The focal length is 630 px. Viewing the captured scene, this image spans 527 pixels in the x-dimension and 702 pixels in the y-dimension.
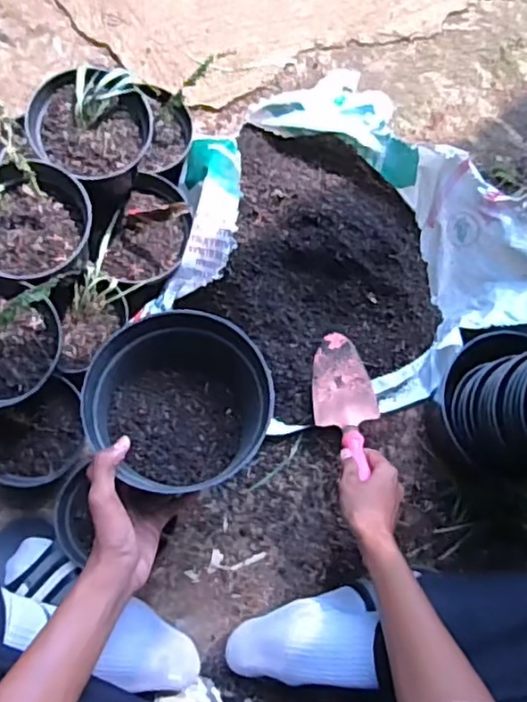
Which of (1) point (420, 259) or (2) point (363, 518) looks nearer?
(2) point (363, 518)

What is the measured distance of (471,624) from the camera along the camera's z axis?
1.844ft

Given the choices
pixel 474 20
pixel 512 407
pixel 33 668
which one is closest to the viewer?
pixel 33 668

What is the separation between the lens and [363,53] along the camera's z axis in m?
0.998

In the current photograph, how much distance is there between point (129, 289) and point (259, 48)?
460 millimetres

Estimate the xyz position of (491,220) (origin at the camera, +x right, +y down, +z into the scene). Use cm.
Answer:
(29.6, -16.5, 81.7)

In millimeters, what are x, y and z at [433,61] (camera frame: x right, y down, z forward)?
(269, -452, 1011)

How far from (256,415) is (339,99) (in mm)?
475

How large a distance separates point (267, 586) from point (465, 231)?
1.744 feet

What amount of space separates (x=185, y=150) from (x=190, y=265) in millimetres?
182

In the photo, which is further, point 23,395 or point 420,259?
point 420,259

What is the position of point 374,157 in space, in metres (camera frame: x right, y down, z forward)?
(0.147, -0.253, 0.845)

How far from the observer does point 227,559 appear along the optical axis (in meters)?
0.777

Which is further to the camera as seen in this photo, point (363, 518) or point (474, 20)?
point (474, 20)

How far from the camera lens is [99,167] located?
716 millimetres

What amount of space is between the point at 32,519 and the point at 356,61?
81.6 centimetres

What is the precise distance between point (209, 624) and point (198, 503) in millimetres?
147

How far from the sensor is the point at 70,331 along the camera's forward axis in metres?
0.760

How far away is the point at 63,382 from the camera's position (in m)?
0.729

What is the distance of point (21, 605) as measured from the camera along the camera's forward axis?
22.43 inches

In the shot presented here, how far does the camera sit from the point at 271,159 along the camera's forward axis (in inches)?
33.55

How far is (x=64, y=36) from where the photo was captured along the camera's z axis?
0.950 metres

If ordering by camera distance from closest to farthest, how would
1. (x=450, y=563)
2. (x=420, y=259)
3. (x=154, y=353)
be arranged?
(x=154, y=353) → (x=450, y=563) → (x=420, y=259)
